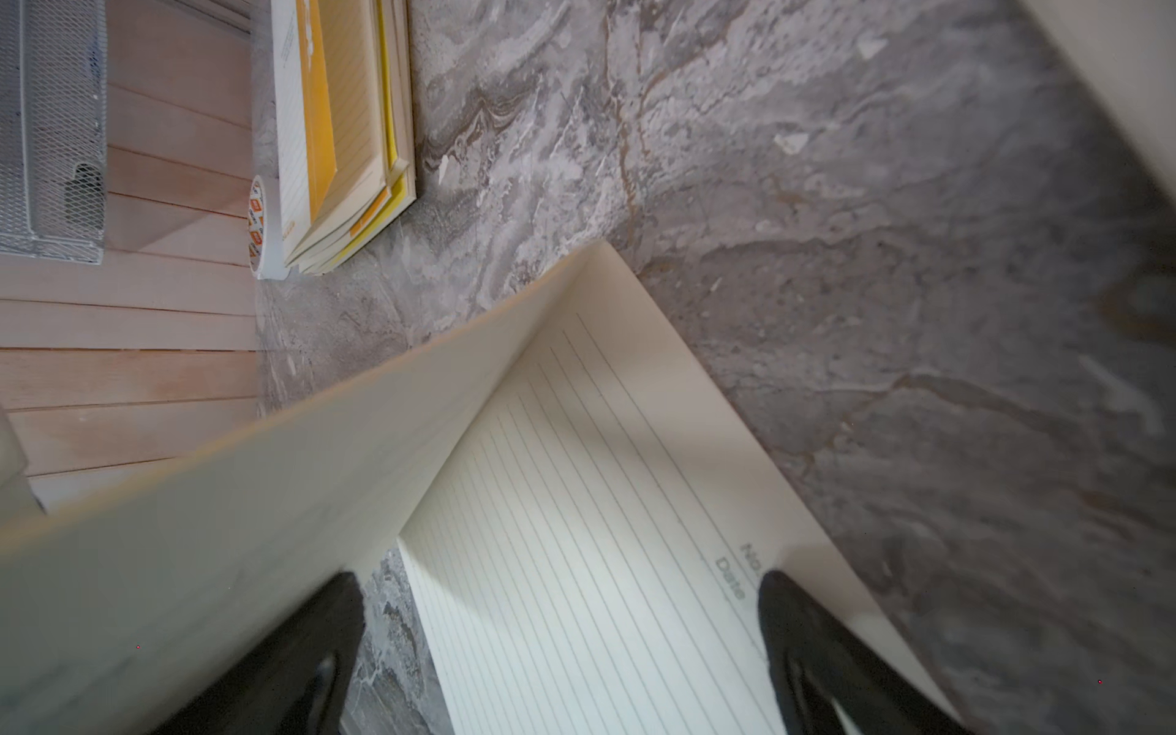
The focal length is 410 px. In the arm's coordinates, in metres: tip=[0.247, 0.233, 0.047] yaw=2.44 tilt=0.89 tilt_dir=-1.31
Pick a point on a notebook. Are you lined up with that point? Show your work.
Notebook: at (590, 511)
Spot straight below the gripper: (654, 549)
Offset right in the picture ≈ -0.024 m
Offset up in the picture ≈ 0.006 m
Picture right, in the arm's axes = (cos(yaw), sin(yaw)) = (cos(2.44), sin(2.44)) = (-0.764, 0.645)
Picture up, in the arm's axes = (-sin(yaw), cos(yaw)) = (-0.645, -0.764)
Move = offset right × picture right + offset up × picture up = -0.024 × (-0.764, 0.645) + 0.006 × (-0.645, -0.764) = (0.014, -0.020) m
Target = tip + move = (0.247, 0.233) + (0.014, -0.020) = (0.261, 0.213) m
Distance to move = √(0.014² + (-0.020)²) = 0.024 m
Lined up (within 0.02 m)? 0.024 ≥ 0.02, so no
